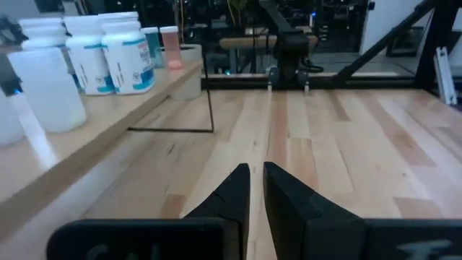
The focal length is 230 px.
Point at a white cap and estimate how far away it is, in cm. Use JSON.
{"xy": [169, 29], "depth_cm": 34.9}
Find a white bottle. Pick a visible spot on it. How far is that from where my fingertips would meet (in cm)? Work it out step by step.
Where the fingertips would meet: at (254, 173), depth ≈ 11.0 cm
White bottle: at (84, 45), depth ≈ 24.3 cm
Forward = object depth − fingertip depth = 24.3 − 11.0 = 13.3 cm
Right of the fingertips ≈ -16.7 cm
Down from the fingertips ≈ -11.0 cm
Total distance = √(forward² + right² + down²) = √(13.3² + (-16.7)² + (-11.0)²) = 24.0 cm
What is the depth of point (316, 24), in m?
2.040
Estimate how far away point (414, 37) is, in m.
4.317
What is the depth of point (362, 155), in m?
0.383
